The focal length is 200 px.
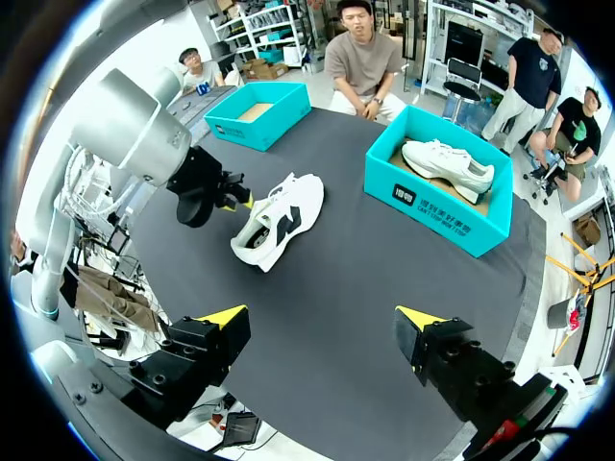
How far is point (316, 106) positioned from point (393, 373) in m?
2.547

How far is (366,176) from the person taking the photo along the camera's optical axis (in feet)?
1.567

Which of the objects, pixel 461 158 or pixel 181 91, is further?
pixel 181 91

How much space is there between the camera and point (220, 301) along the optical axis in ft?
1.548

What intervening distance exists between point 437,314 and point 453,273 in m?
0.109

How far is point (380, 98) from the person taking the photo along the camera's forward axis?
1106 mm

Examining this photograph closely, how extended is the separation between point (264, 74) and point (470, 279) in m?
3.967

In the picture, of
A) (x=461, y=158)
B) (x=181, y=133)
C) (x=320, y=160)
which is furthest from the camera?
(x=320, y=160)

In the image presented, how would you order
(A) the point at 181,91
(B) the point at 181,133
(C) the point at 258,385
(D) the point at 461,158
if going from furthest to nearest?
(A) the point at 181,91, (D) the point at 461,158, (C) the point at 258,385, (B) the point at 181,133

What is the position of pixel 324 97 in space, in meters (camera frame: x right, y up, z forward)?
(0.022, 1.776, 2.139)

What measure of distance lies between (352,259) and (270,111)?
21.66 inches

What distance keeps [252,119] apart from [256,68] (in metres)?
3.153

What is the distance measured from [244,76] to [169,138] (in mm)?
4341

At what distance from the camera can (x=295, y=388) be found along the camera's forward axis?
0.365 metres

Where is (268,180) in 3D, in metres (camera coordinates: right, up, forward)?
(-0.172, 0.179, 0.609)

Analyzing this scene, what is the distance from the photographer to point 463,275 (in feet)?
1.338

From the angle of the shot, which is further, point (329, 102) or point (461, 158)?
point (329, 102)

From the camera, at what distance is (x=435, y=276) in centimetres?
42.1

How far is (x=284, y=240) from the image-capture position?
48.3cm

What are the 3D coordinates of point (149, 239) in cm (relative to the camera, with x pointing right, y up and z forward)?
(-72.2, -1.3, 61.2)

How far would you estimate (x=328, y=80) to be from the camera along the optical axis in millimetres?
2367

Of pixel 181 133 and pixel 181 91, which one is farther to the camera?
pixel 181 91

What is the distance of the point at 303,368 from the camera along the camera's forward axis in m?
0.384
